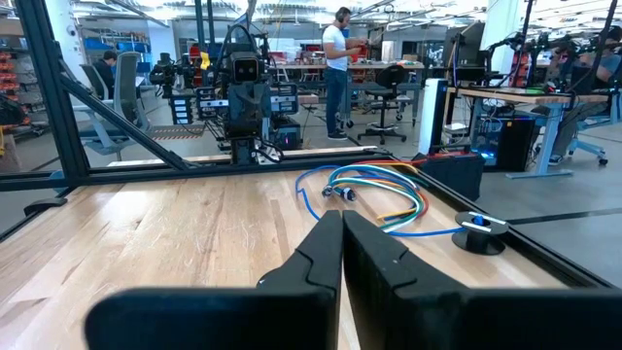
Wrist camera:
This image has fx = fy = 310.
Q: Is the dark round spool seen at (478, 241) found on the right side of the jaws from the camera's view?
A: Yes.
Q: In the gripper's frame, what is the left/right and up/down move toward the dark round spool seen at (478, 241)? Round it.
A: It's 9 in to the right and 7 in down.
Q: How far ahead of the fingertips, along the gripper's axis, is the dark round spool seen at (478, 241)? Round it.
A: Close to 11 in.
